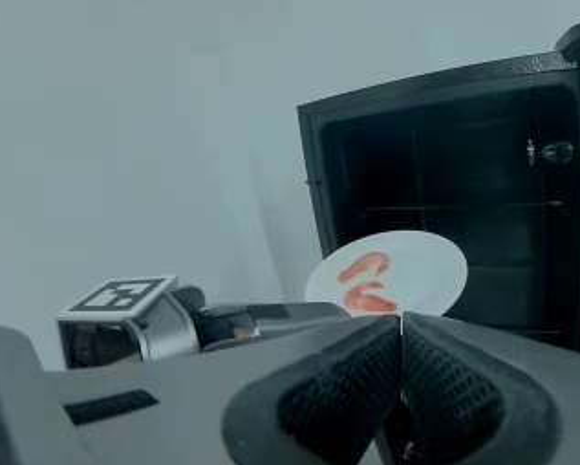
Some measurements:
Of the spot at pixel (480, 211) and the plate located at (399, 262), which sits deeper in the scene?
I'd go with the spot at pixel (480, 211).
Estimate the camera's range to the open fridge located at (487, 200).
Close to 49.4 cm.
Where along the depth axis is the spot at pixel (297, 24), counting from the camera?
Estimated at 71.4 cm.
